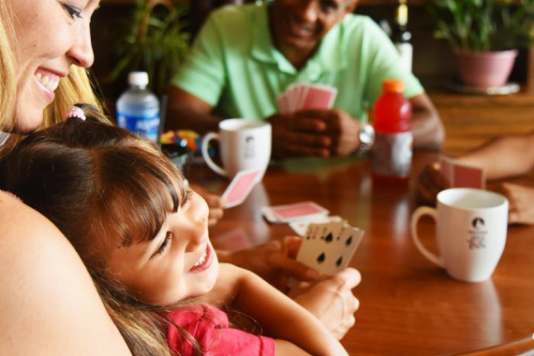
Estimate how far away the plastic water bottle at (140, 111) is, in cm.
145.2
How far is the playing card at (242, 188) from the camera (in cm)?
127.9
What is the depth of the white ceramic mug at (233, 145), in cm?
138.5
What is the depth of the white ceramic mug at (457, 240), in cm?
96.4
